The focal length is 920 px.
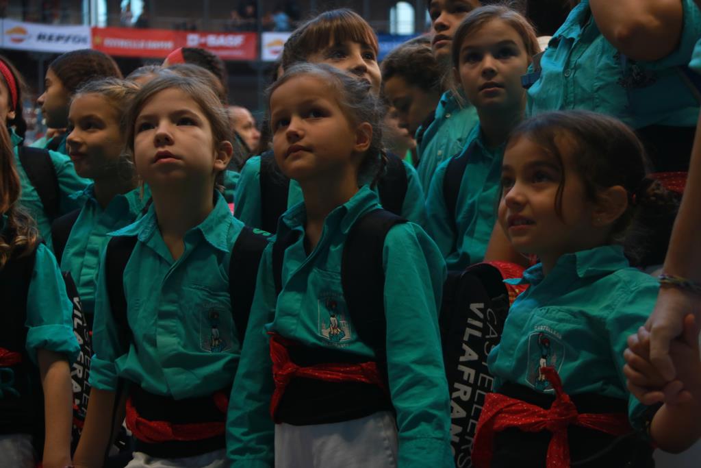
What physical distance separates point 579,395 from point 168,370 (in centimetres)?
107

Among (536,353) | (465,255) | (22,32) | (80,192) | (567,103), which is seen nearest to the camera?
(536,353)

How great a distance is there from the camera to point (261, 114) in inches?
131

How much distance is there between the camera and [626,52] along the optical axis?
2113 mm

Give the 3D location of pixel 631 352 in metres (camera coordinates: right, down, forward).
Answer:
(0.46, 0.19, 1.51)

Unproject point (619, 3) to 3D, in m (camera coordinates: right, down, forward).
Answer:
(0.61, -0.52, 2.08)

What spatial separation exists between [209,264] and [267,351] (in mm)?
307

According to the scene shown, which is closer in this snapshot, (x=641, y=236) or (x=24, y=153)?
(x=641, y=236)

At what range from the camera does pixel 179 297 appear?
2.46 m

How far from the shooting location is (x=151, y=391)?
94.2 inches

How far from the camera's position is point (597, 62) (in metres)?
2.32

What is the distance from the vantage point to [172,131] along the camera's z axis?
2590 mm

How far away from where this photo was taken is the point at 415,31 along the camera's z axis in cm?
2794

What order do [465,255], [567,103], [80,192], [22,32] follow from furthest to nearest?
[22,32], [80,192], [465,255], [567,103]

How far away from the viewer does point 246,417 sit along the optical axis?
2.31m

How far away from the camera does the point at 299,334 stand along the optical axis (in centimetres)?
218

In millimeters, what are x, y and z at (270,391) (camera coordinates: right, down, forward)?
(-207, 405, 2357)

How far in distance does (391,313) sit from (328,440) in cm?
33

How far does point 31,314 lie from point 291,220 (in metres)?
0.84

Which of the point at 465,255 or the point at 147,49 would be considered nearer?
the point at 465,255

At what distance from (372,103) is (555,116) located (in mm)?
621

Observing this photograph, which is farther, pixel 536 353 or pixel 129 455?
pixel 129 455

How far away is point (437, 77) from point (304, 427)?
2553 millimetres
